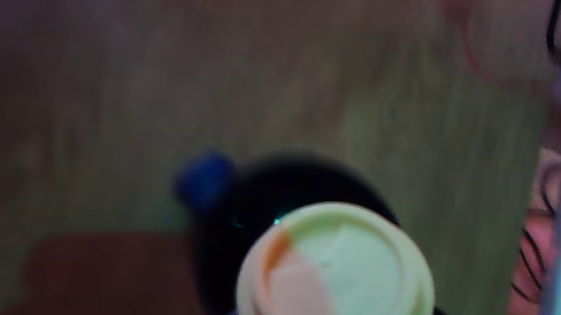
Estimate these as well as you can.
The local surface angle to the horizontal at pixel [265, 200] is 53°.
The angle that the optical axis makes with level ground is 63°.
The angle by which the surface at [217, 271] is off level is 45°.
